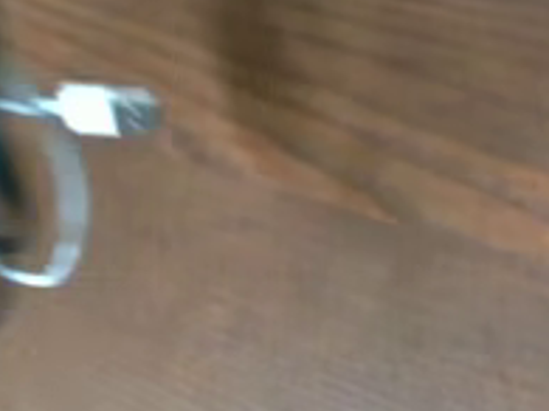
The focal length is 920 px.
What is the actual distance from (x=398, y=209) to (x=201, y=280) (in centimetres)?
8.2

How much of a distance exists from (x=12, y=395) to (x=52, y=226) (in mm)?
76

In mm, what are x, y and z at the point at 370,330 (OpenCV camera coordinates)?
(33, 45, 331)

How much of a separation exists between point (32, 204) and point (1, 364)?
74 mm

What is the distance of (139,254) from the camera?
37.8 centimetres

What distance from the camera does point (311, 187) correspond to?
35.6 centimetres

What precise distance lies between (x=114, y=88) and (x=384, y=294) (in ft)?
0.520

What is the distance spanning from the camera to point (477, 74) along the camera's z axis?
343mm

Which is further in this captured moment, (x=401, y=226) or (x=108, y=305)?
(x=108, y=305)

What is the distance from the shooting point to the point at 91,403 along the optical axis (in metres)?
0.367

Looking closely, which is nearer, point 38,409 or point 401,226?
point 401,226

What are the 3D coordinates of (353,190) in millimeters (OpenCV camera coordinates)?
(28, -6, 349)

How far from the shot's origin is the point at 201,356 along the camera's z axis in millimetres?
354

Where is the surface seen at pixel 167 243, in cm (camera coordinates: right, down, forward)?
(-4.5, 1.6, 37.4)

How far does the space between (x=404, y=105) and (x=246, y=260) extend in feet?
0.274

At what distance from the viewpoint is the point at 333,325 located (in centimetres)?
33.7

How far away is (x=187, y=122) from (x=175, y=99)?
13mm

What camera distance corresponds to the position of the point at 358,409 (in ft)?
1.066

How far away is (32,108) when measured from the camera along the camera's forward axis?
42.3cm

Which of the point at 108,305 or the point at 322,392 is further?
the point at 108,305

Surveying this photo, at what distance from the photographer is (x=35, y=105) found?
1.390 ft
